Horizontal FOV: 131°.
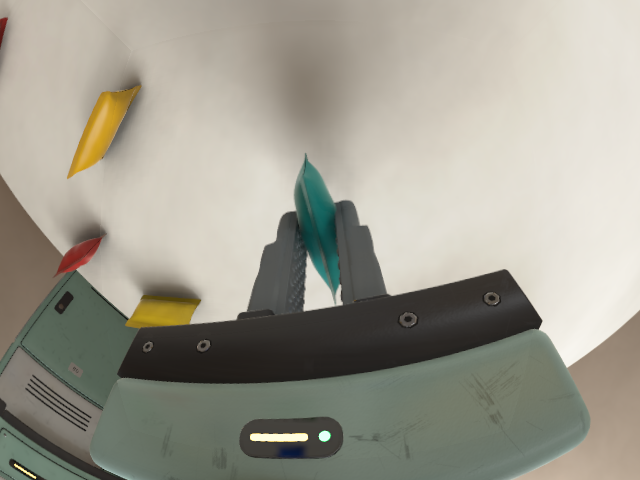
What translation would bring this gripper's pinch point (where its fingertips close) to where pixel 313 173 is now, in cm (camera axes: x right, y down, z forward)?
(-0.3, -2.1, -2.7)

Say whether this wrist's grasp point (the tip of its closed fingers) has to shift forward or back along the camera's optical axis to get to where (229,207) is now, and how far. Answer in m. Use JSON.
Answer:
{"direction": "forward", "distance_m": 0.048}

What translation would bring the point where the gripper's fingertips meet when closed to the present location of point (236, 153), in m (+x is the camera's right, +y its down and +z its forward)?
(-0.057, -0.049, 0.026)

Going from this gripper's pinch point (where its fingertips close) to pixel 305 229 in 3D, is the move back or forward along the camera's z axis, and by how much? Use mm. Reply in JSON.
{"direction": "back", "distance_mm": 21}

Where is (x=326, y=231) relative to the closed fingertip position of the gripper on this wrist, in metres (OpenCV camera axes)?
(0.003, 0.006, -0.021)

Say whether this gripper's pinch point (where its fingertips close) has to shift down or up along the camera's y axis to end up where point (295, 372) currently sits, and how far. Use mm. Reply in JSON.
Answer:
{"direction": "down", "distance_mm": 37}

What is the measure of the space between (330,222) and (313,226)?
0.014m

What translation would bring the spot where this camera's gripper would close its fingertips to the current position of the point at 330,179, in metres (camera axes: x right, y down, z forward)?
(0.007, -0.032, 0.037)

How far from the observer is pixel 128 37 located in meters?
0.125

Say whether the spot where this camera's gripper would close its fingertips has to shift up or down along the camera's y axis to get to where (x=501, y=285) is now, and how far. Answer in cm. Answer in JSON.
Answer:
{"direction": "down", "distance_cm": 2.1}

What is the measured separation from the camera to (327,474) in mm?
34

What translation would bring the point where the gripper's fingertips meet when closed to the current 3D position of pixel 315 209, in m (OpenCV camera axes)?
(-0.002, -0.003, -0.029)

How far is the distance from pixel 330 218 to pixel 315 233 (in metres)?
0.013

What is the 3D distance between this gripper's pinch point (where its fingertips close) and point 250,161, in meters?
0.071

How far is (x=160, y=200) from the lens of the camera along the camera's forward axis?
0.640 feet

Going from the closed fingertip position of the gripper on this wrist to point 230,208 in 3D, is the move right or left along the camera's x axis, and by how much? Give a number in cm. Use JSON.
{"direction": "left", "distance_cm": 6.7}

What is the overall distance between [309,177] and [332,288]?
0.192 feet

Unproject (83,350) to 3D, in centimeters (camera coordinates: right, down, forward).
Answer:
(-50.8, 23.7, 41.5)

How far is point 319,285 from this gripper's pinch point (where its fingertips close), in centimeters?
10.2

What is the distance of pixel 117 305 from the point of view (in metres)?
0.264
